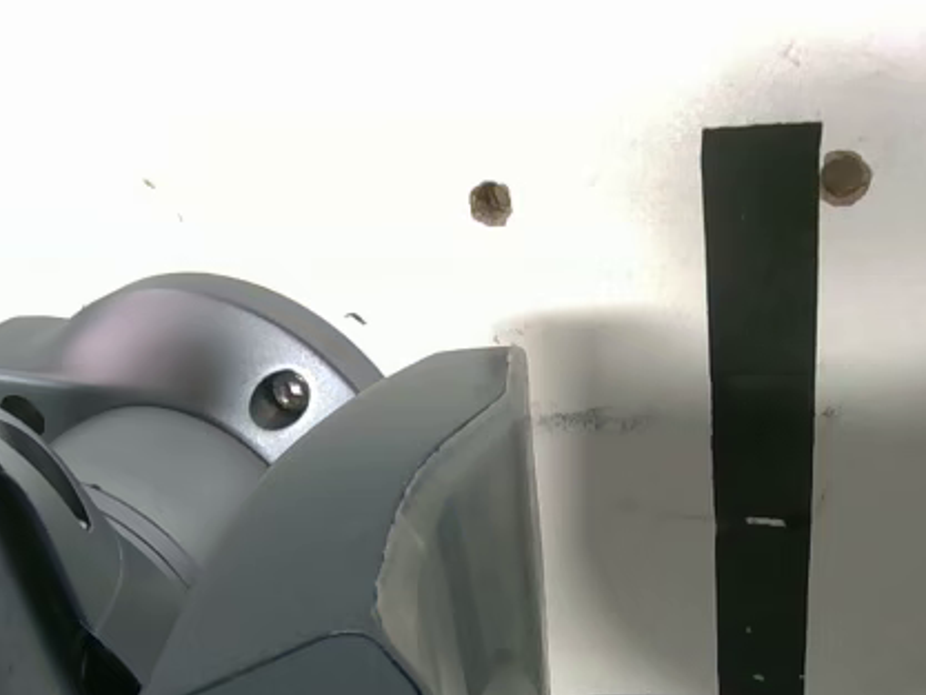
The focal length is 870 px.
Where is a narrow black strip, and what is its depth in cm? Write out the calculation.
Pixel: (762, 414)
Endpoints: (711, 421), (813, 421)
Apparent span = 813 − 711 = 102 px
Real span ≈ 2.0 cm
Distance = focal length × real span ÷ apparent span = 870 × 2.0 ÷ 102 = 17.1 cm
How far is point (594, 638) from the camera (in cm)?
21.4
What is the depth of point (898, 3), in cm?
13.4
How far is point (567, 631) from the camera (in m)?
0.215
